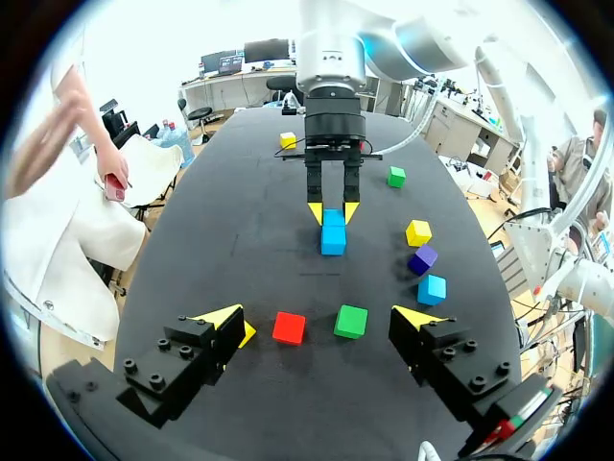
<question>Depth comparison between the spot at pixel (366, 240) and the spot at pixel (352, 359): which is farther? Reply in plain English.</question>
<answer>My answer is the spot at pixel (366, 240).</answer>
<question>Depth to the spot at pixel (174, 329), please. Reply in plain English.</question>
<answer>Somewhere near 0.061 m.</answer>
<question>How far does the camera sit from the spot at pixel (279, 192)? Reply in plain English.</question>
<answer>The camera is 0.359 m from the spot at pixel (279, 192).</answer>
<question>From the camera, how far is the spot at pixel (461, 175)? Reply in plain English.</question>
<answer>It's about 1.539 m away.</answer>
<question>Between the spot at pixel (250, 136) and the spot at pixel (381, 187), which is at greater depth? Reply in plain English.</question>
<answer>The spot at pixel (250, 136) is deeper.</answer>
